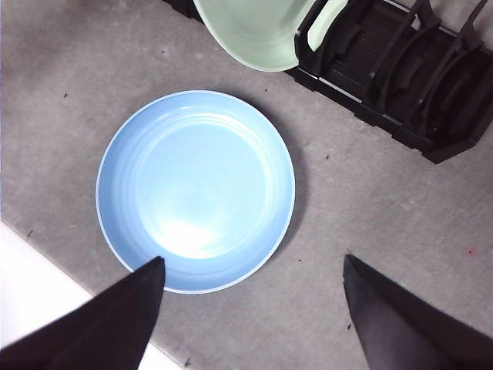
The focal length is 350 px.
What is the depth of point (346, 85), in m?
0.35
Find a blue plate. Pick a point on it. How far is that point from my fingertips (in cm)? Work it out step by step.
Where the fingertips would meet: at (255, 267), depth ≈ 12.3 cm
Blue plate: at (197, 190), depth ≈ 36.1 cm
Forward = object depth − fingertip depth = 36.1 − 12.3 = 23.8 cm
Right of the fingertips ≈ -5.8 cm
Down from the fingertips ≈ -2.3 cm
Distance = √(forward² + right² + down²) = √(23.8² + (-5.8)² + (-2.3)²) = 24.6 cm
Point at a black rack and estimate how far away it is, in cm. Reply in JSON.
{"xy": [400, 76], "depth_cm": 33.4}
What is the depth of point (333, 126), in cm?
35.7
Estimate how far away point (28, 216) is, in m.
0.39
